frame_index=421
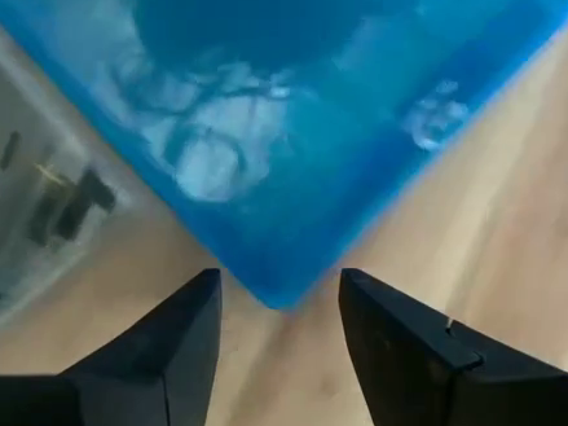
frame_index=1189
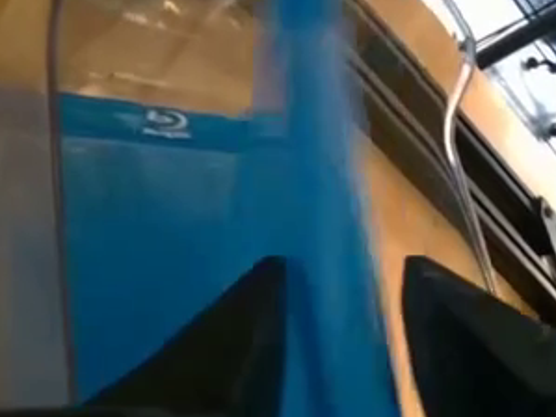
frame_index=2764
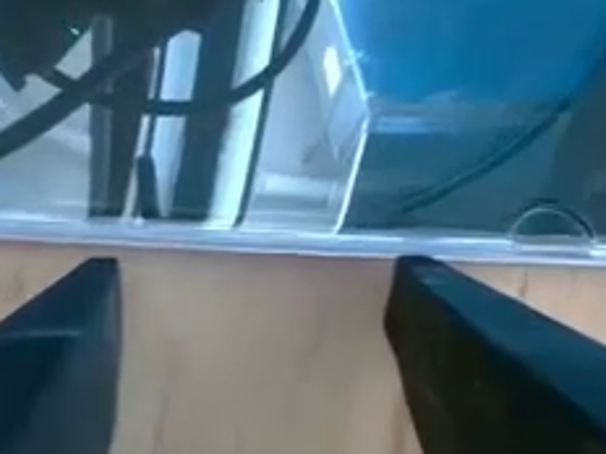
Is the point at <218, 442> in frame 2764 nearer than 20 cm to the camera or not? Yes.
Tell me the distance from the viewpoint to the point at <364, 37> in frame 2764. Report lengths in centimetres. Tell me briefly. About 10.9 cm from the camera.
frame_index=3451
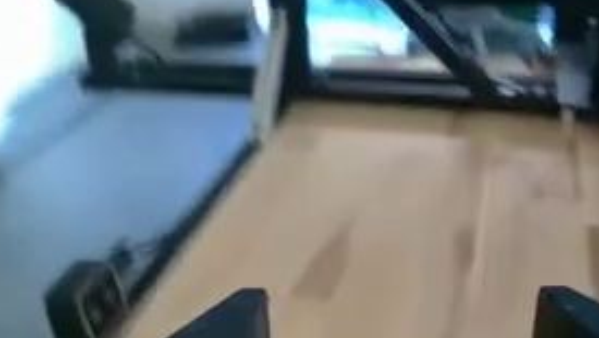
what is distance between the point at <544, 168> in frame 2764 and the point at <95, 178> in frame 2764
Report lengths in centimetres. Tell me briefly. About 5.6 cm, straight-line.
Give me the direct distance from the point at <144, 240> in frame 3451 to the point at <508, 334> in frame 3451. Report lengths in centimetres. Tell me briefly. I get 31.2 cm.
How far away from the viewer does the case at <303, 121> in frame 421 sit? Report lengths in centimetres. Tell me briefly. Looks like 12.3 cm.
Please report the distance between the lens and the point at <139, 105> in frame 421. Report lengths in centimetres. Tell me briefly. Close to 11.2 cm.
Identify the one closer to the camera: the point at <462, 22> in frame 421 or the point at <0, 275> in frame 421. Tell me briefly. The point at <0, 275> in frame 421 is closer.
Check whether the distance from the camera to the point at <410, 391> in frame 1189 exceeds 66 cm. No.
